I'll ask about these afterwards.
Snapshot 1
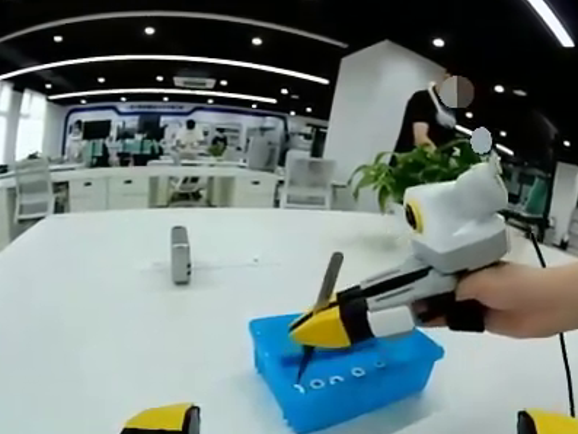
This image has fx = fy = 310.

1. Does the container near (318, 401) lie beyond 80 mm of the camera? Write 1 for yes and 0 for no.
1
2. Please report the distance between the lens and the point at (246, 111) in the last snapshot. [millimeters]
5194 mm.
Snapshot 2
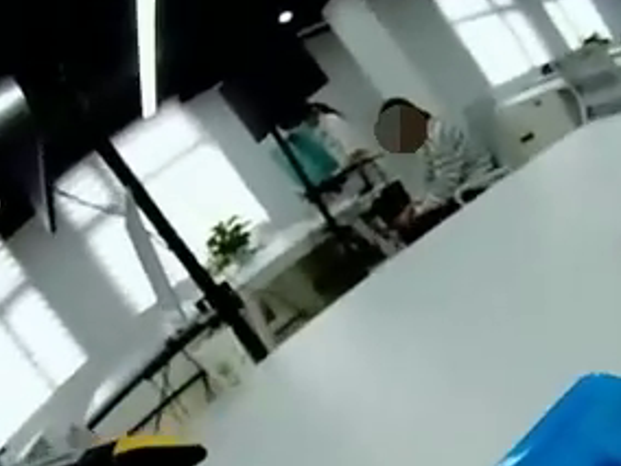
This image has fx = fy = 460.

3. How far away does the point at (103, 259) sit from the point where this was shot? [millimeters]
4069 mm.
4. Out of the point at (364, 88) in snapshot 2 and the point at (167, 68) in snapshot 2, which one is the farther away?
The point at (364, 88) in snapshot 2.
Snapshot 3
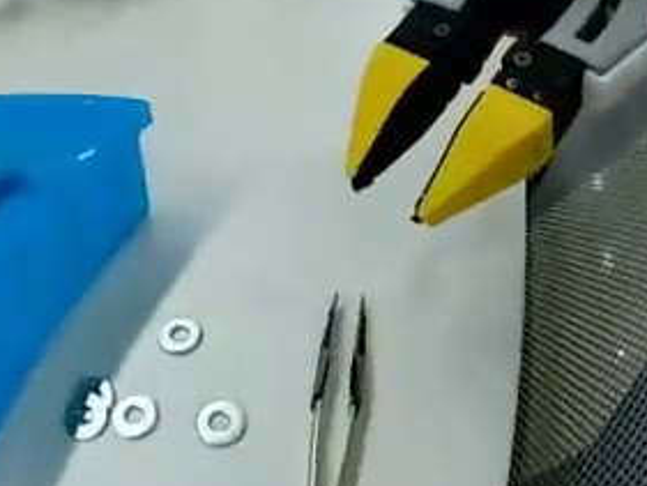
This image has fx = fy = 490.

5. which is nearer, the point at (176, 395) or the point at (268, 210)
The point at (176, 395).
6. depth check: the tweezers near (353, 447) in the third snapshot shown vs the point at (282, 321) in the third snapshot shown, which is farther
The point at (282, 321) in the third snapshot shown.
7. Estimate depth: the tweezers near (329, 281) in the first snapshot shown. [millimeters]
234 mm.
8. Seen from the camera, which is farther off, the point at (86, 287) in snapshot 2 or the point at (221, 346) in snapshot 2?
The point at (86, 287) in snapshot 2.
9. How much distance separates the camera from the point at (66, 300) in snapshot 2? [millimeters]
3933 mm.
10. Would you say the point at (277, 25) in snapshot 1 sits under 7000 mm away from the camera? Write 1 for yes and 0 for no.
1
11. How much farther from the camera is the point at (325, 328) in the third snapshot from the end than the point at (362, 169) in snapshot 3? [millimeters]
65 mm.
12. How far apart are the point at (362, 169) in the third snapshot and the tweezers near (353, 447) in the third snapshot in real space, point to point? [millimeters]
86 mm.
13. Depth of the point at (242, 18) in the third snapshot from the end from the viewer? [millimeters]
3101 mm.
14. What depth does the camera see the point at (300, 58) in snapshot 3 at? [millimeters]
349 mm.
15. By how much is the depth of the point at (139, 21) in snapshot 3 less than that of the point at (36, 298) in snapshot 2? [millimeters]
3429 mm.
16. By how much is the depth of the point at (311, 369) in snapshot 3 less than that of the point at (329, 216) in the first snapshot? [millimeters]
1019 mm.
